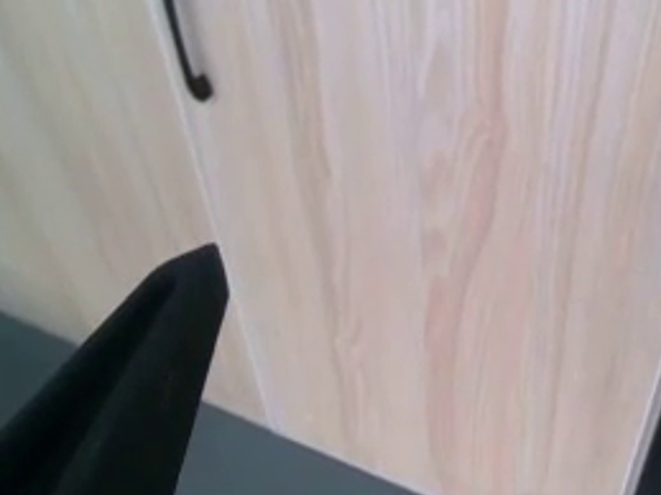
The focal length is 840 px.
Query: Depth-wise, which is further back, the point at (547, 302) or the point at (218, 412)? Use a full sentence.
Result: In terms of distance to the camera, between the point at (547, 302) and the point at (218, 412) the larger belongs to the point at (218, 412).
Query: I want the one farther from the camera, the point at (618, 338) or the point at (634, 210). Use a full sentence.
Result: In this photo, of the point at (618, 338) and the point at (634, 210), the more distant one is the point at (618, 338).
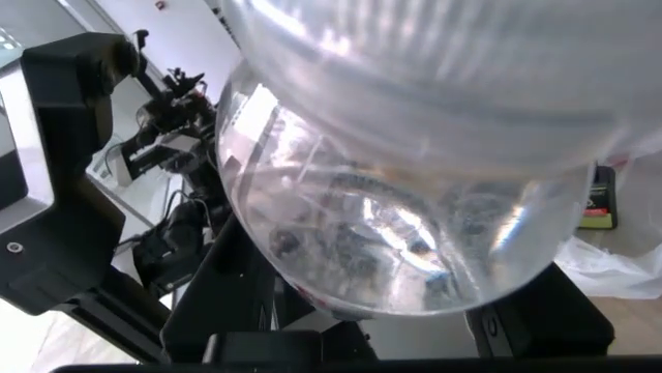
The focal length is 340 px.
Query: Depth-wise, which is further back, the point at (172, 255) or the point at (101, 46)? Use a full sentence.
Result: In terms of distance to the camera, between the point at (172, 255) and the point at (101, 46) the larger belongs to the point at (172, 255).
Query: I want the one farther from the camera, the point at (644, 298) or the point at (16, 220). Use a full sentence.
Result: In this photo, of the point at (644, 298) and the point at (16, 220), the more distant one is the point at (644, 298).
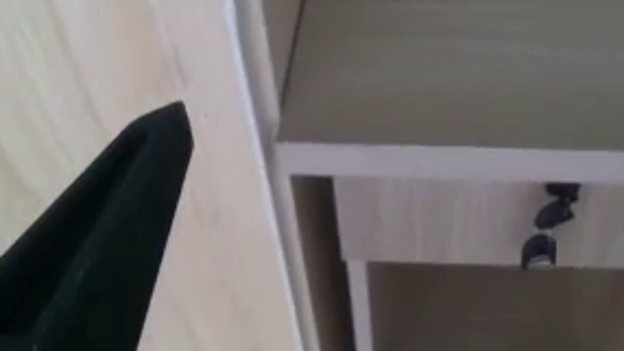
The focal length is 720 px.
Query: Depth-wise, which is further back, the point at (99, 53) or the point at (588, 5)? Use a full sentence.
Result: In terms of distance to the camera, between the point at (99, 53) and the point at (588, 5) the larger belongs to the point at (588, 5).
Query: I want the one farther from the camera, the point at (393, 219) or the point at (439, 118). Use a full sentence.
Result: In this photo, of the point at (393, 219) and the point at (439, 118), the more distant one is the point at (393, 219).
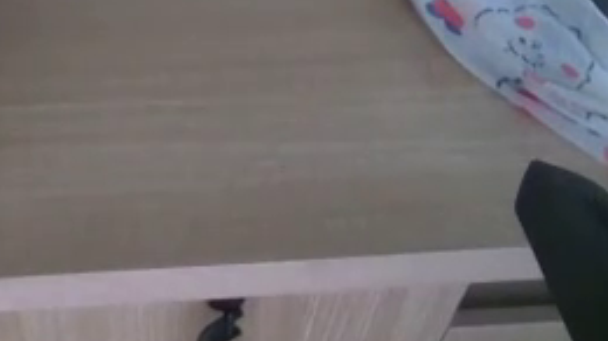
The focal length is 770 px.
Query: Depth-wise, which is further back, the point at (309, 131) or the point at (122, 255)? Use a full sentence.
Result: In terms of distance to the camera, between the point at (309, 131) and the point at (122, 255) the larger belongs to the point at (309, 131).
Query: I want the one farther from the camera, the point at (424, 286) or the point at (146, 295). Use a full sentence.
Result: In this photo, of the point at (424, 286) and the point at (146, 295), the more distant one is the point at (424, 286).
